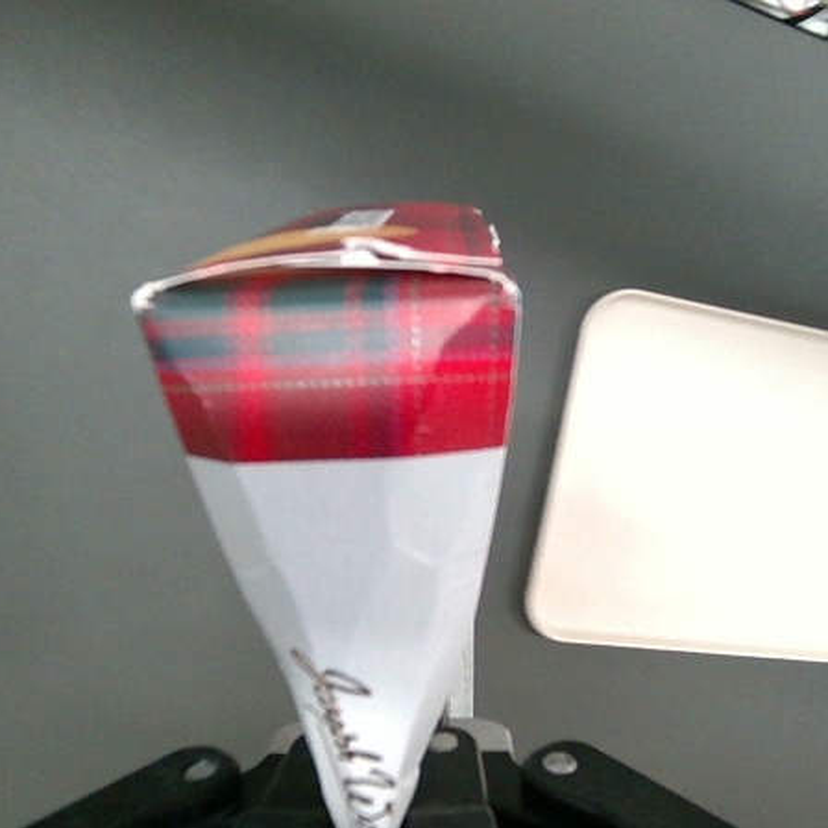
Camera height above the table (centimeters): 49.3
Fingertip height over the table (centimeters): 34.2
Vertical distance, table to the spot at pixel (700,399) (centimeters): 0.0
